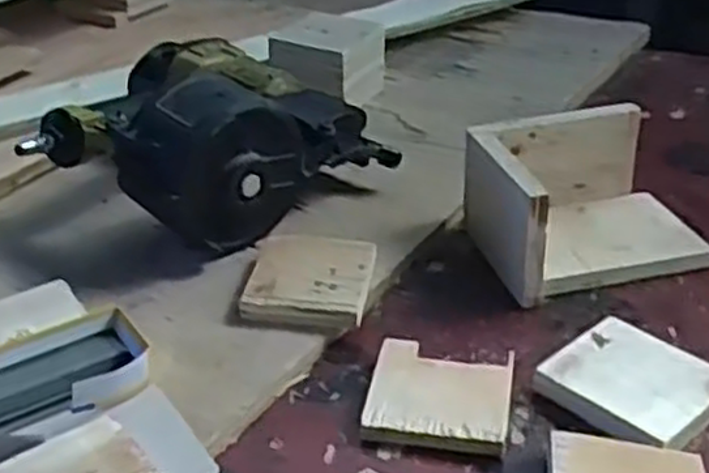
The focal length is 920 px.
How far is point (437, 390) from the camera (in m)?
0.58
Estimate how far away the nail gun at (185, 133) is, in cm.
79.5
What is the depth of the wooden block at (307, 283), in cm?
69.7
